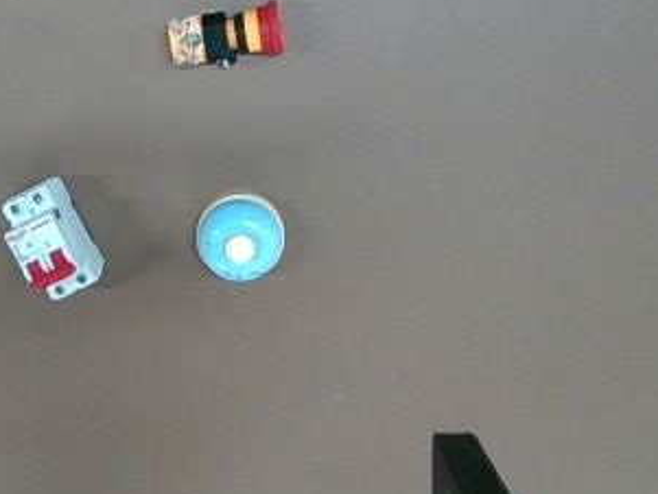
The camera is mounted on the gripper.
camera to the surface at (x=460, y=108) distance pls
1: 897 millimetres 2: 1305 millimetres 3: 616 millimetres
3
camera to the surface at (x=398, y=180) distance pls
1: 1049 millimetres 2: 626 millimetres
2
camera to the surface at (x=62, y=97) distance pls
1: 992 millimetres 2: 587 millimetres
2
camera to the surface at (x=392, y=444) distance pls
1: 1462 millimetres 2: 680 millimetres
2
